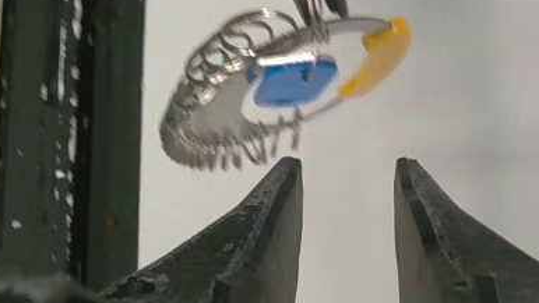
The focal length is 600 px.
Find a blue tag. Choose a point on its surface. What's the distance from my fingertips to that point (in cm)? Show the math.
Where the fingertips would meet: pixel (346, 171), depth ≈ 14.9 cm
Blue tag: pixel (293, 84), depth ≈ 17.8 cm
Forward = object depth − fingertip depth = 17.8 − 14.9 = 2.9 cm
Right of the fingertips ≈ -1.6 cm
Down from the fingertips ≈ -2.2 cm
Distance = √(forward² + right² + down²) = √(2.9² + (-1.6)² + (-2.2)²) = 4.0 cm
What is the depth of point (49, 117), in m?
0.377
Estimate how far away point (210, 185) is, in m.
0.394
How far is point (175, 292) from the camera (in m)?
0.072
